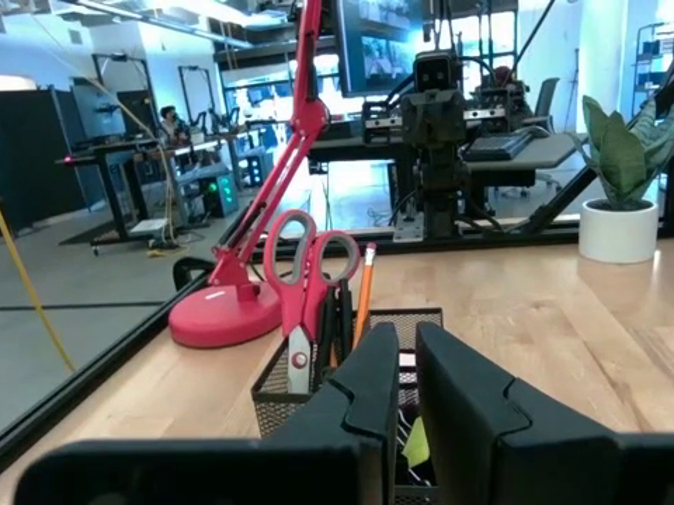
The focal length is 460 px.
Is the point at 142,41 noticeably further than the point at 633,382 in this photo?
Yes

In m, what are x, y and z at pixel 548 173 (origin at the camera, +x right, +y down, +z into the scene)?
(0.519, -0.194, 1.089)

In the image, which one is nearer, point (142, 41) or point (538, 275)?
point (538, 275)

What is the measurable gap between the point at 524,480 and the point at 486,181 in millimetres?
1124

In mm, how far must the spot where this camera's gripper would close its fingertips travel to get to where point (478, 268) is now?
559

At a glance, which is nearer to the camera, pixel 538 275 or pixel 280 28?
pixel 538 275

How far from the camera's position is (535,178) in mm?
1076

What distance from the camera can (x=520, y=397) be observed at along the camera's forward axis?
0.216 feet

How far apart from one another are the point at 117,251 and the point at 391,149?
11.404ft

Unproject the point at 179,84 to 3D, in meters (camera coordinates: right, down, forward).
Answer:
(-1.595, -1.700, 4.689)

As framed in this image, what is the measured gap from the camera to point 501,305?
0.524 meters

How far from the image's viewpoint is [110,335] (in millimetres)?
2450

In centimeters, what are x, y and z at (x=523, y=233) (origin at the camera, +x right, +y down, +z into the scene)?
(29.4, -3.0, 70.4)

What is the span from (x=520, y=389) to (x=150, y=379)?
0.470 meters

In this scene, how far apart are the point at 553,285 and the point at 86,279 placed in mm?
3510

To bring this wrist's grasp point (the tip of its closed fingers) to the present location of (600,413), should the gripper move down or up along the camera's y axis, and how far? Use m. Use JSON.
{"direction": "down", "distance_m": 0.103}

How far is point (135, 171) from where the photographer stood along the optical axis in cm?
389.5

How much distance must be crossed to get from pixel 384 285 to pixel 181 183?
3785 mm

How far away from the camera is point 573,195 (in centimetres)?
67.4

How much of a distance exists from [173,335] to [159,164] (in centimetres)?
393.9

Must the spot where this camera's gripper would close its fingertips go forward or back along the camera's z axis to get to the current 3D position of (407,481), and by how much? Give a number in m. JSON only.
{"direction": "forward", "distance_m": 0.167}

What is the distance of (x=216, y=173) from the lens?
431.0 cm

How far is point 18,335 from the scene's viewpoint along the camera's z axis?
2599 mm

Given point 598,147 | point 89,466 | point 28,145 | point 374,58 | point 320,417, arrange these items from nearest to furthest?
1. point 89,466
2. point 320,417
3. point 598,147
4. point 374,58
5. point 28,145

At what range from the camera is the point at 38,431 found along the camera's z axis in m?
0.401

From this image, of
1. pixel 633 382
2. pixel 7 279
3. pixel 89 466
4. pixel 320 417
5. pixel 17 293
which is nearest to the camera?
pixel 89 466

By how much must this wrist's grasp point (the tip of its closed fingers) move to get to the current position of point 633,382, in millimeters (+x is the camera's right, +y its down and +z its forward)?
(231, 88, 253)
